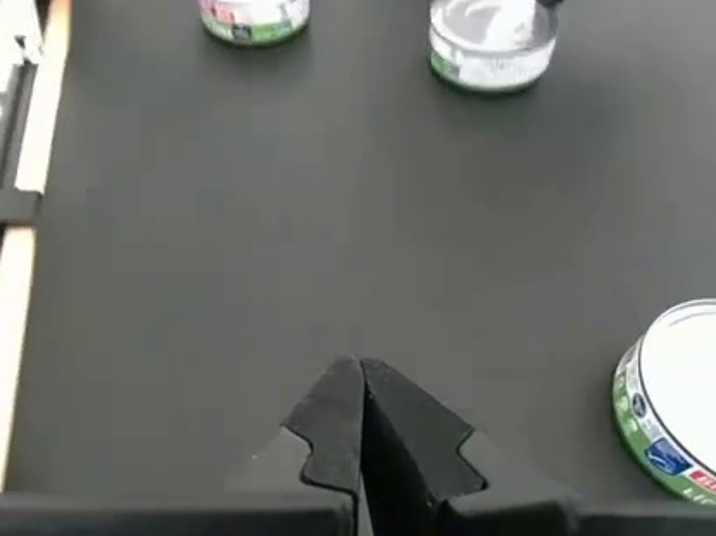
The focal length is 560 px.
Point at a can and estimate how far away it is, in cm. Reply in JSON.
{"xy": [492, 26], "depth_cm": 37.3}
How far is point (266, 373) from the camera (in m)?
0.262
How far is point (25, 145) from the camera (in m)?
0.354
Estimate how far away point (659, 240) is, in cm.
30.3
